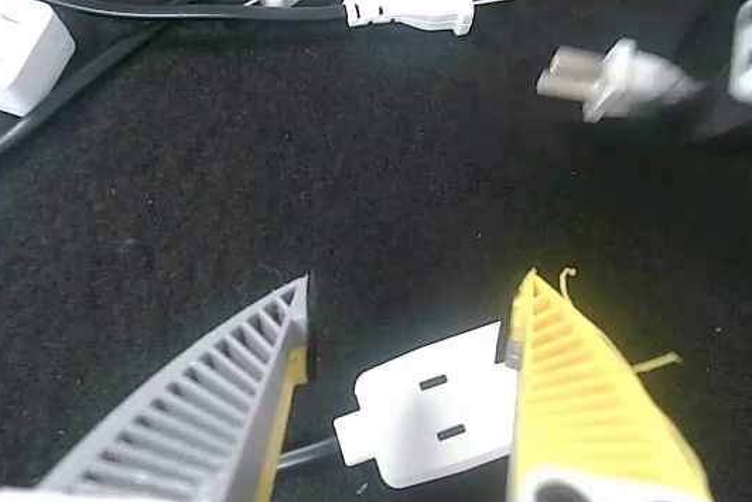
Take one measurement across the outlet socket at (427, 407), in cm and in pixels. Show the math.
Physical size ≈ 2.8 cm
Edge pixels: (409, 352), (450, 475)
Size in the image = √((450 − 409)² + (475 − 352)²) = 130 px
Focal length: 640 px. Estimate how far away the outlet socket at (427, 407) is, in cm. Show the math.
Depth = focal length × physical size ÷ size in the image = 640 × 2.8 ÷ 130 = 13.8 cm
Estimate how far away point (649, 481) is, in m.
0.074
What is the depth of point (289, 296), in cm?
11.4
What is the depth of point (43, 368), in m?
0.162
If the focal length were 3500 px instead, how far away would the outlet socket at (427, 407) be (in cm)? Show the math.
Depth = focal length × physical size ÷ size in the image = 3500 × 2.8 ÷ 130 = 75.4 cm
